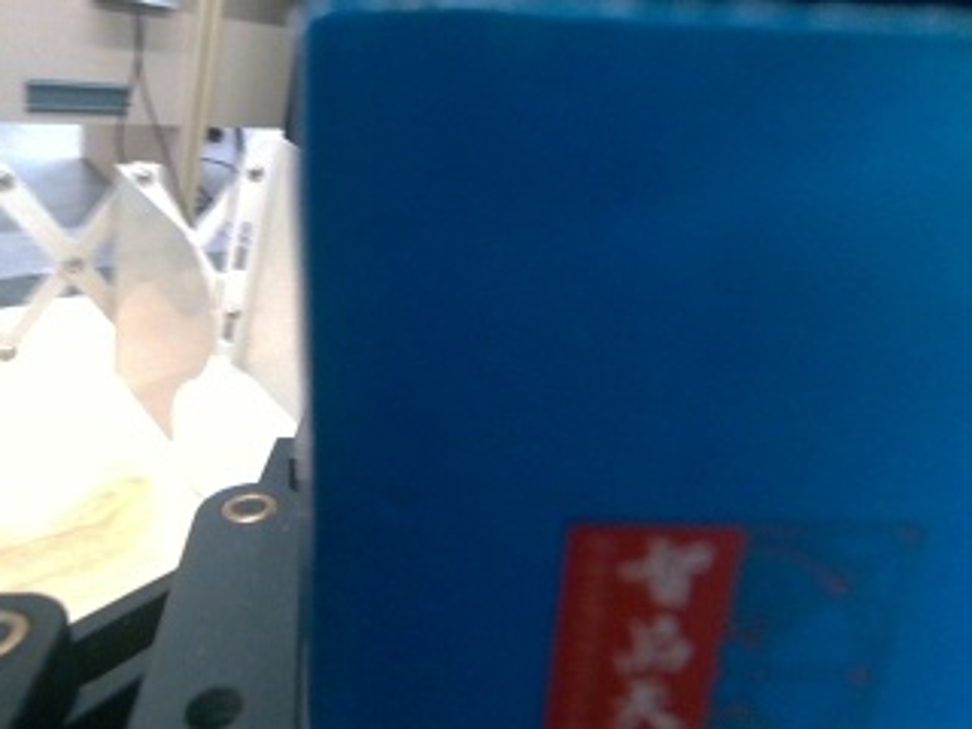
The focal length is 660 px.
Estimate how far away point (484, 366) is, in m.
0.051
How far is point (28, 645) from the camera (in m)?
0.064
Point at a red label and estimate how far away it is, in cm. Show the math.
Pixel: (651, 575)
Endpoints: (561, 620), (724, 637)
Size in pixels = sqrt((724 - 561)^2 + (637 - 620)^2) = 164 px
True size ≈ 1.4 cm
Depth = focal length * true size / size in pixels = 660 * 1.4 / 164 = 5.6 cm
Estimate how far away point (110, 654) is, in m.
0.075
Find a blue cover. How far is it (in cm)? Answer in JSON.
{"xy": [678, 220], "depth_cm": 4.8}
